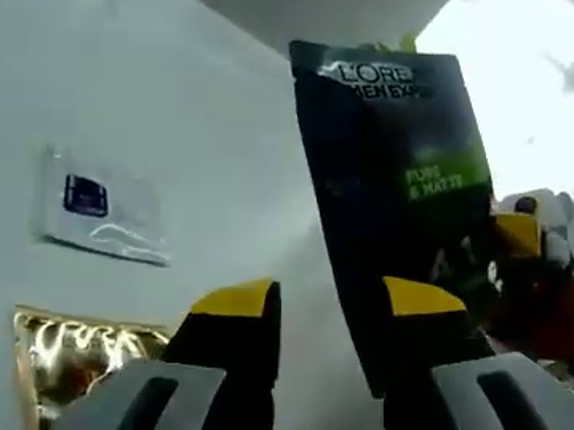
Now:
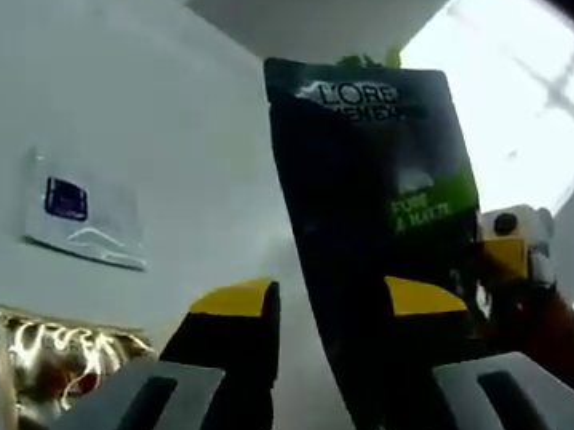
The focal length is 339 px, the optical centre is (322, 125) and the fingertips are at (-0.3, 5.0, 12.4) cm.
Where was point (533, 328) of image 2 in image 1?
[547, 312]
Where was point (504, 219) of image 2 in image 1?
[525, 202]
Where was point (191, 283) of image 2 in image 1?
[209, 279]
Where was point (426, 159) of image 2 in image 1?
[439, 134]
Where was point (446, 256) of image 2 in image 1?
[460, 230]
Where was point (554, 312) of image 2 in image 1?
[570, 296]
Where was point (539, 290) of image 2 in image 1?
[554, 270]
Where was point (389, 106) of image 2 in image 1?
[403, 85]
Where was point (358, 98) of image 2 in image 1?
[375, 77]
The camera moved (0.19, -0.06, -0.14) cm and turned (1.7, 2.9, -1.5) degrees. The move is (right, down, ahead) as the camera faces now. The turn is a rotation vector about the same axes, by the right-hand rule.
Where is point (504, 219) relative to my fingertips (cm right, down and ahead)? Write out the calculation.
Match in image 1: (525, 202)
Lens distortion: too large to triangulate
Depth by eye ≈ 26.9 cm
Right of the camera ≈ 16.6 cm
Down from the camera ≈ 8.6 cm
Offset = (right, down, depth) - fingertips = (16.6, 8.6, 26.9) - (-0.3, 5.0, 12.4) = (16.9, 3.6, 14.5) cm
Is that point where the fingertips would close? no
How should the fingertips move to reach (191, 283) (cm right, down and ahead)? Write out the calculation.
Match in image 1: (209, 279)
Lens distortion: too large to triangulate
Depth by eye ≈ 14.7 cm
Right of the camera ≈ -6.6 cm
Down from the camera ≈ 7.9 cm
Offset = (right, down, depth) - fingertips = (-6.6, 7.9, 14.7) - (-0.3, 5.0, 12.4) = (-6.3, 2.9, 2.3) cm
Is that point where the fingertips would close? no
